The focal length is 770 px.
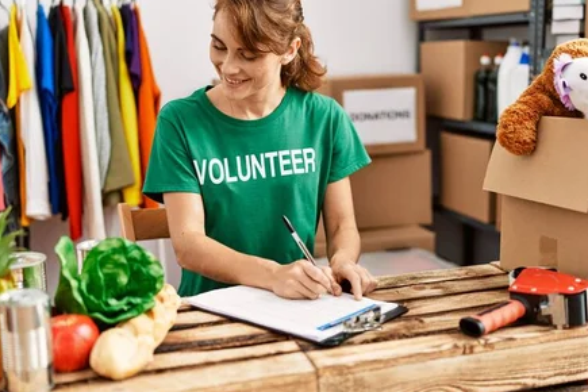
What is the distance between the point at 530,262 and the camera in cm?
136

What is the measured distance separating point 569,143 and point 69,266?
79cm

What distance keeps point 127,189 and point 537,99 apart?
6.77 feet

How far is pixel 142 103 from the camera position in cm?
303

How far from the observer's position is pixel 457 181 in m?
3.35

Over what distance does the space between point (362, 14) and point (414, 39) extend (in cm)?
29

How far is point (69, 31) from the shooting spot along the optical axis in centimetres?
289

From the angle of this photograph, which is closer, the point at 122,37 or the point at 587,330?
the point at 587,330

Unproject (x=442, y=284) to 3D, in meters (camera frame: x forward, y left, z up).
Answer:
(1.37, -0.27, -0.16)

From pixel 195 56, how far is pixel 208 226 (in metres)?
1.85

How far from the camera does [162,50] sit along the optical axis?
3.40 metres

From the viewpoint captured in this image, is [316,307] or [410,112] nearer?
[316,307]

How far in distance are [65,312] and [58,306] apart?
0.7 inches

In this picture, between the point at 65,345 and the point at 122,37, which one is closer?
the point at 65,345

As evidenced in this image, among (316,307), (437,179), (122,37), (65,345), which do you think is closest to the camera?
(65,345)

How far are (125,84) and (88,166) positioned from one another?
345 mm

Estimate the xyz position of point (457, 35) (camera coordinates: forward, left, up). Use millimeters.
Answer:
(3751, -808, 792)

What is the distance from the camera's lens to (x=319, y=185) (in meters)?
1.84

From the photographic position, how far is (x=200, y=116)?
169 cm

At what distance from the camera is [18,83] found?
2.80 meters

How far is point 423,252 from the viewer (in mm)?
3339

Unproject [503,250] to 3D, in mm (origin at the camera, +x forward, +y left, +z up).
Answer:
(1438, -396, -104)

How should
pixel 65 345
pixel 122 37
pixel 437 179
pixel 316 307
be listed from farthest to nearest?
1. pixel 437 179
2. pixel 122 37
3. pixel 316 307
4. pixel 65 345
